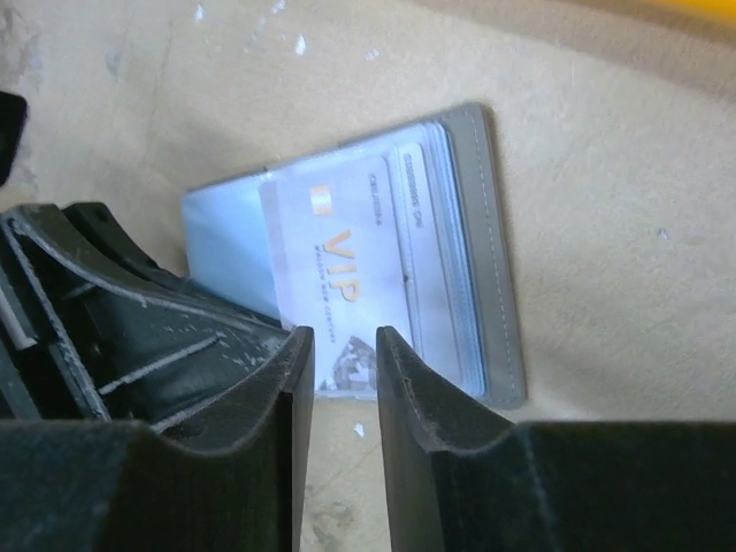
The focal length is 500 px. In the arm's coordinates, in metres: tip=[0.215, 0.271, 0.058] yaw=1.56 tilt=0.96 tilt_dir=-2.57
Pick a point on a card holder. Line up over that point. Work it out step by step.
Card holder: at (457, 290)
Spot straight below the gripper: (409, 315)
Error right in the image ~ 0.018 m
Error up in the image ~ 0.011 m
Image right, in the arm's axes = (cos(yaw), sin(yaw)) = (cos(1.56), sin(1.56)) = (0.011, 1.000)
Image up, in the arm's axes = (-sin(yaw), cos(yaw)) = (-1.000, 0.011)
Move = error right * image right + error up * image up = 0.018 * (0.011, 1.000) + 0.011 * (-1.000, 0.011) = (-0.011, 0.018) m
New position = tip + move = (0.215, 0.271) + (-0.011, 0.018) = (0.204, 0.289) m
Length of the move = sqrt((-0.011)**2 + 0.018**2) = 0.021 m
Lined up before the move (within 0.02 m)? 0.021 >= 0.02, so no
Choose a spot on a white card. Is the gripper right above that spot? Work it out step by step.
White card: at (328, 209)
Spot straight below the gripper: (409, 315)
Error right in the image ~ -0.034 m
Error up in the image ~ 0.038 m
Image right, in the arm's axes = (cos(yaw), sin(yaw)) = (cos(1.56), sin(1.56)) = (0.011, 1.000)
Image up, in the arm's axes = (-sin(yaw), cos(yaw)) = (-1.000, 0.011)
Move = error right * image right + error up * image up = -0.034 * (0.011, 1.000) + 0.038 * (-1.000, 0.011) = (-0.038, -0.034) m
New position = tip + move = (0.215, 0.271) + (-0.038, -0.034) = (0.177, 0.237) m
Length of the move = sqrt((-0.038)**2 + (-0.034)**2) = 0.051 m
Lined up (within 0.02 m)? 0.051 >= 0.02, so no
